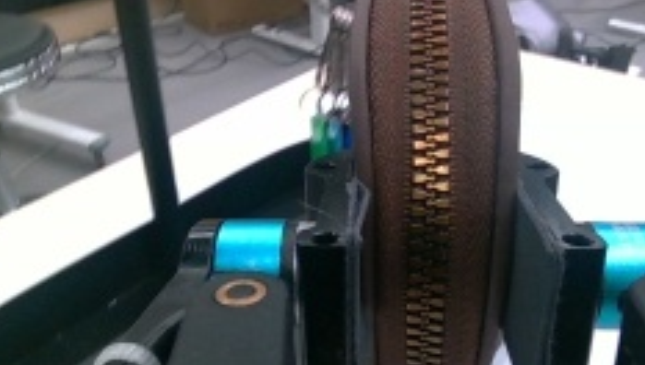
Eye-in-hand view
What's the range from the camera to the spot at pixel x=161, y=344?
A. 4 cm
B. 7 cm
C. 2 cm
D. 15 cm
B
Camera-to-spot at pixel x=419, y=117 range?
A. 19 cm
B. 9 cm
B
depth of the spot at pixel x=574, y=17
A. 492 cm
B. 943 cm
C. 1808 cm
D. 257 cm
D
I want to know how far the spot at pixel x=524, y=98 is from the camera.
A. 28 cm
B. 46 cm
B
